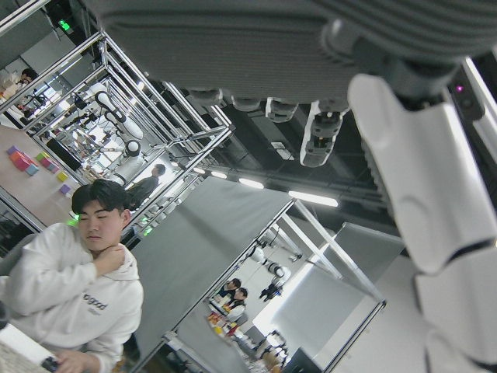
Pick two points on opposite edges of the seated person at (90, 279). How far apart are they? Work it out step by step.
True size ~ 53.0 cm
Opposite edges: (40, 233), (139, 325)
Size in the image = sqrt((139 - 40)**2 + (325 - 233)**2) = 135 px
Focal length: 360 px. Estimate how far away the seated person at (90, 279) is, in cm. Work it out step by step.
Depth = focal length * true size / size in the image = 360 * 53.0 / 135 = 141.3 cm
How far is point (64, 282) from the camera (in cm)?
126.9
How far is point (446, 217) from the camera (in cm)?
7.5
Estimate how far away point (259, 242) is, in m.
2.434
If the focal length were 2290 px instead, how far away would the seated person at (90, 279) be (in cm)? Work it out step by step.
Depth = focal length * true size / size in the image = 2290 * 53.0 / 135 = 899.0 cm
